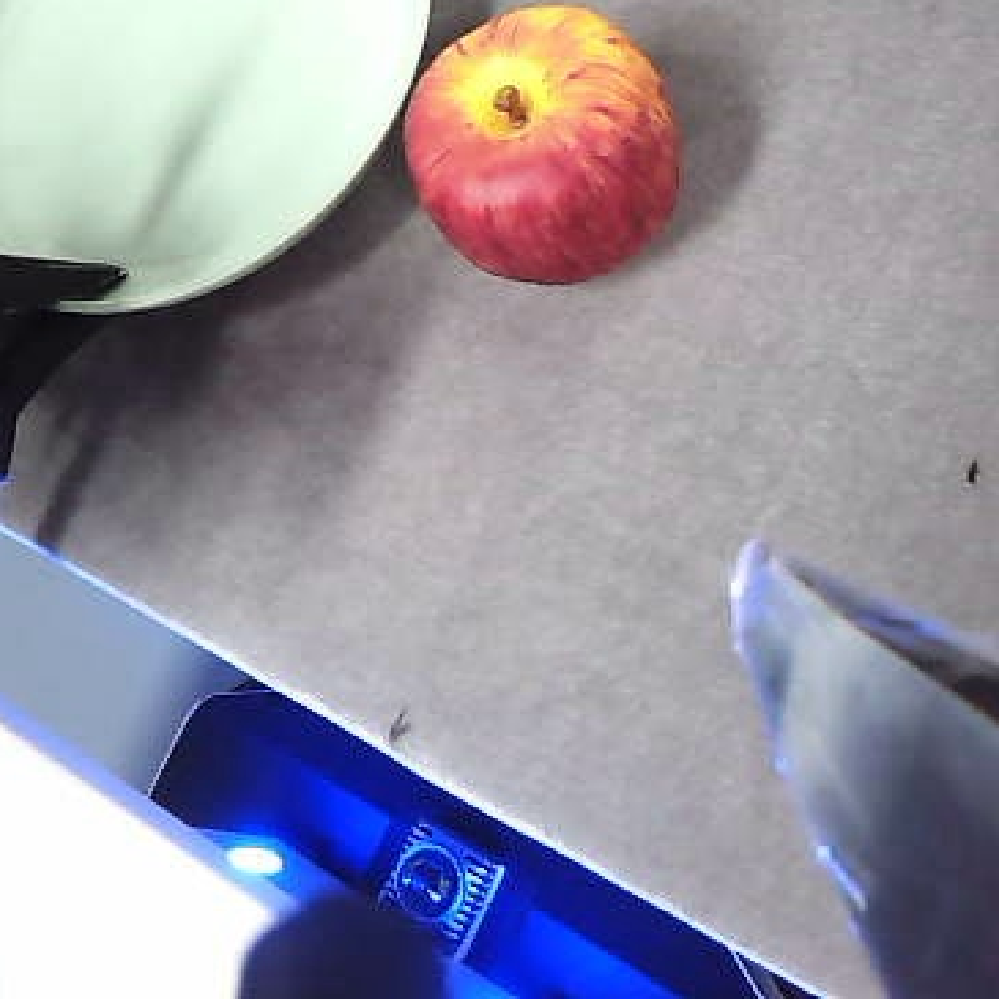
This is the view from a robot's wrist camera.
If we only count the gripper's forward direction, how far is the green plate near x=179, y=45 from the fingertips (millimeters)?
345 millimeters
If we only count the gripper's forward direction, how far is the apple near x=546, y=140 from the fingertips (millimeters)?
192 millimeters
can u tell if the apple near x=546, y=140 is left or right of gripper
right
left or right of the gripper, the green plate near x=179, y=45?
left
